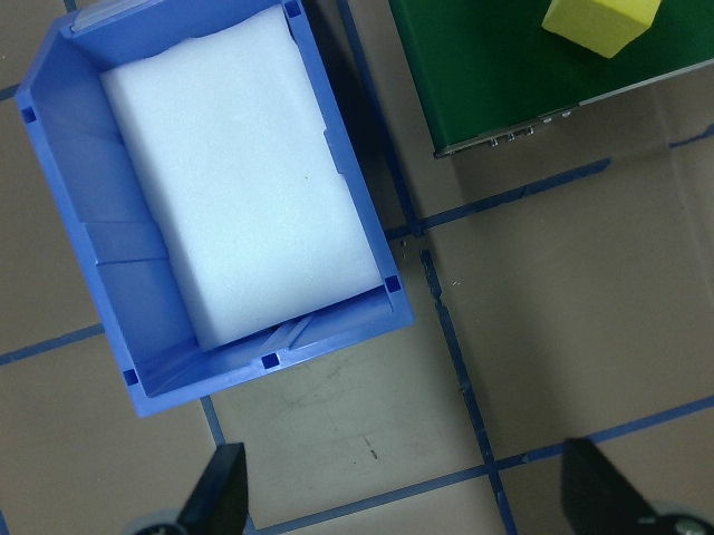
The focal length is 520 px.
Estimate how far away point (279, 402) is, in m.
0.49
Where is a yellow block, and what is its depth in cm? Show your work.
Position in the image: (600, 25)
Edges: (546, 28), (646, 28)
Span in the image = 646 − 546 = 100 px
Real span ≈ 6.9 cm
Distance = focal length × real span ÷ span in the image = 520 × 6.9 ÷ 100 = 35.9 cm
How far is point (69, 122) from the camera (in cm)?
37.7
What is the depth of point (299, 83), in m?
0.43
